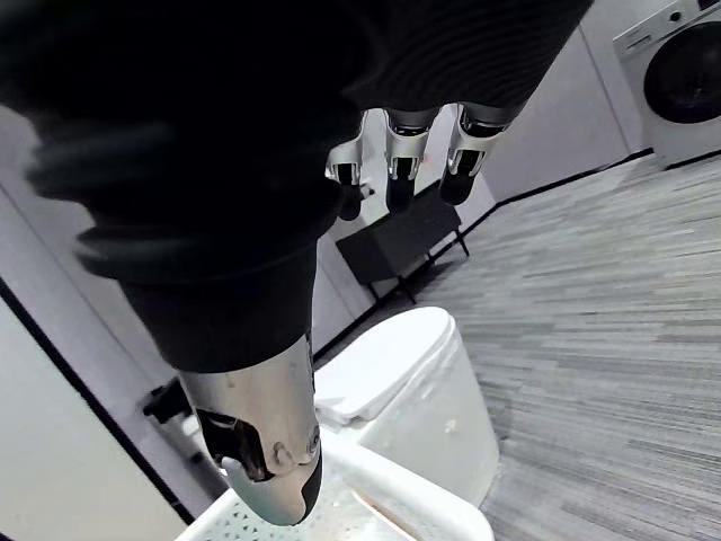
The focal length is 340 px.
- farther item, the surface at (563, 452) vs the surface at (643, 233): the surface at (643, 233)
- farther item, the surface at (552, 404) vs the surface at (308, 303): the surface at (552, 404)
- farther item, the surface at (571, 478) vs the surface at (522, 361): the surface at (522, 361)
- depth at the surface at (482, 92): 8.2 cm
